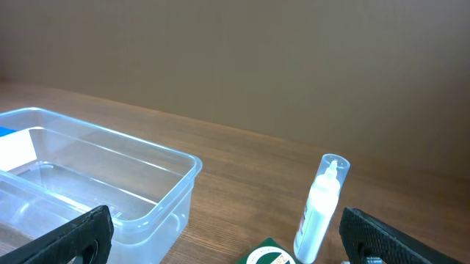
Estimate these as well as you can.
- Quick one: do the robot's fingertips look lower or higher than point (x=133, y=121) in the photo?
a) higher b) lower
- b
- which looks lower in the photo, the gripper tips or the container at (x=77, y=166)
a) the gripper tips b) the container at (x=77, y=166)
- a
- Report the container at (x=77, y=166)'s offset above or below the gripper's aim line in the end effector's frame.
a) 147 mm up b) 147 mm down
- b
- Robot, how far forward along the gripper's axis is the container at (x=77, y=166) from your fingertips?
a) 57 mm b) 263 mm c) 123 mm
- b
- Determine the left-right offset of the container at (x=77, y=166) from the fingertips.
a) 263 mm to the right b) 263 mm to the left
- b
